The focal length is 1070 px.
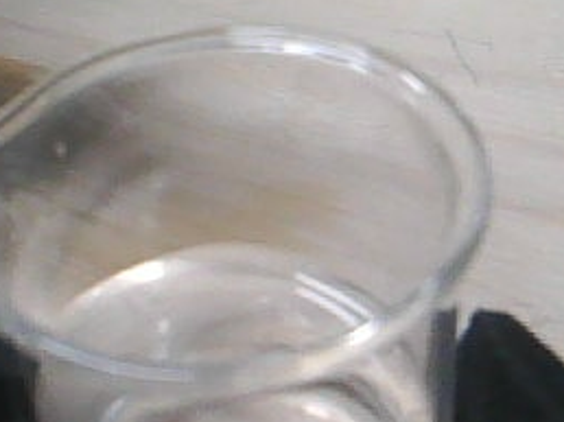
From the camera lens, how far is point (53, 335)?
12.7 centimetres

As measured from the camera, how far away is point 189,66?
0.218m

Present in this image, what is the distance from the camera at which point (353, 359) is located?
151mm

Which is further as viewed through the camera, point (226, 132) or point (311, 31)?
point (311, 31)

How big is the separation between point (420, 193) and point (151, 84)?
2.33 inches

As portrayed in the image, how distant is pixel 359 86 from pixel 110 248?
72 millimetres

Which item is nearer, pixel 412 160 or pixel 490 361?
pixel 490 361

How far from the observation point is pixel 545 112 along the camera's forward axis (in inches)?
7.89

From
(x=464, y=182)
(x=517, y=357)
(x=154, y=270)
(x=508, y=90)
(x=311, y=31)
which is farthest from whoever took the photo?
(x=311, y=31)

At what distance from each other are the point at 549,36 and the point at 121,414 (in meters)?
0.132

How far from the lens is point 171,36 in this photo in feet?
0.809

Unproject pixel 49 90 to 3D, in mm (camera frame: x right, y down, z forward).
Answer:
(-46, -23, 207)

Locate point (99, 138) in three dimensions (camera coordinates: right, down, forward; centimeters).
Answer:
(-3.1, -1.2, 18.3)

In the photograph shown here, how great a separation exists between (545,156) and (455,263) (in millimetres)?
34

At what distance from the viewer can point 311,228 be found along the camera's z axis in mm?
181

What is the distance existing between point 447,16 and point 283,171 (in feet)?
0.202

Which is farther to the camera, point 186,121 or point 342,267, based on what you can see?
point 186,121

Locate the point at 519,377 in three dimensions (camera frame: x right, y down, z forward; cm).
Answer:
(2.2, 1.5, 10.1)

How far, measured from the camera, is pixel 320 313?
0.543 feet

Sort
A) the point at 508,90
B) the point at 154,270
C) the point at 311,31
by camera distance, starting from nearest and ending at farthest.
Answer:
the point at 154,270
the point at 508,90
the point at 311,31

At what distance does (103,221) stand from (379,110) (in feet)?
0.217

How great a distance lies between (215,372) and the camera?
0.140 meters

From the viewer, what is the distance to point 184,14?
9.28 inches
